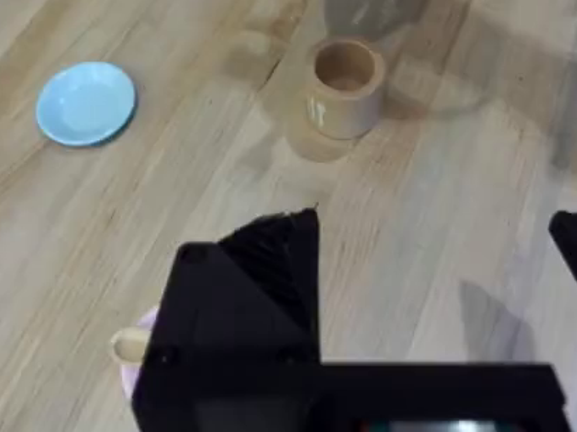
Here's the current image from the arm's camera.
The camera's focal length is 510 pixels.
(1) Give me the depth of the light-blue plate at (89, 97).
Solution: 42.4 centimetres.
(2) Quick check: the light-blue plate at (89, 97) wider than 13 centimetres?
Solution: No.
